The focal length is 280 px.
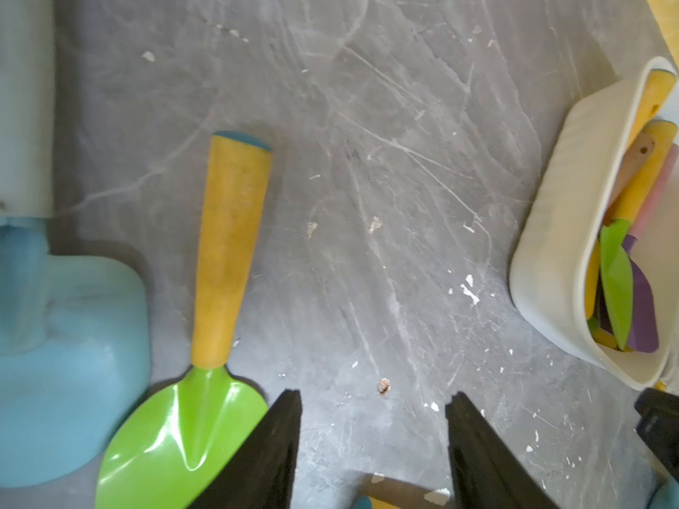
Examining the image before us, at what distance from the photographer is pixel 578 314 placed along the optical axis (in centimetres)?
17.1

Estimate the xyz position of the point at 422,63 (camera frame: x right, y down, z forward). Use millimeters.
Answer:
(61, -129, 196)

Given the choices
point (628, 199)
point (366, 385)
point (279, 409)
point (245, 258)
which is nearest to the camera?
point (279, 409)

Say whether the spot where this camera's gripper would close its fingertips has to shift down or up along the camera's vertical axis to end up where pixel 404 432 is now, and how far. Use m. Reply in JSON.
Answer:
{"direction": "down", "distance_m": 0.072}

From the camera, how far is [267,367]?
168 mm

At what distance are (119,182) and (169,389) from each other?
0.095 m

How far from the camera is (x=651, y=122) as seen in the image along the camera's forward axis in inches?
9.66

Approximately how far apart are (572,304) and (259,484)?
0.202m

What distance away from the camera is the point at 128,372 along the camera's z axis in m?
0.138

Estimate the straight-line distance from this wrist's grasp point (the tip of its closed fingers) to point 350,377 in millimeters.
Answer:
94

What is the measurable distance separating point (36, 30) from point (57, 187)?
0.055 m

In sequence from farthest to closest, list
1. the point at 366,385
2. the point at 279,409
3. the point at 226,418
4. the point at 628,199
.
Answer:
the point at 628,199, the point at 366,385, the point at 226,418, the point at 279,409

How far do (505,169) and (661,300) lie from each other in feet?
0.627

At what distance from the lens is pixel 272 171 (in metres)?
0.163

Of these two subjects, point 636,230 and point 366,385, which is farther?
point 636,230

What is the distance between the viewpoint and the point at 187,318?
0.154 metres

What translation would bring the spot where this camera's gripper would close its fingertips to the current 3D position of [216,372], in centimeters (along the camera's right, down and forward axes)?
(-7.0, 0.7, 5.3)

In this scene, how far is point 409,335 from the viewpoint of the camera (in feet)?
0.663

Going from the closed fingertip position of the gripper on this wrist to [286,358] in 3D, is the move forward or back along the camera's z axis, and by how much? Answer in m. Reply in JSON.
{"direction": "forward", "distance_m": 0.075}

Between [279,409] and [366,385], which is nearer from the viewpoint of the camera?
[279,409]

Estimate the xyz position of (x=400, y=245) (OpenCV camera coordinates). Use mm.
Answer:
(44, -6, 196)

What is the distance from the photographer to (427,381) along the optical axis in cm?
21.0

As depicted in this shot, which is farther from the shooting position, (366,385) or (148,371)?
(366,385)

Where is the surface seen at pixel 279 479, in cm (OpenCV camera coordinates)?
(-1.6, 5.9, 8.3)

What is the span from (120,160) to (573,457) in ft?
1.485

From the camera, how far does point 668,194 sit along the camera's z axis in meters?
0.265

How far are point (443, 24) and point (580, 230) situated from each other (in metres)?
0.172
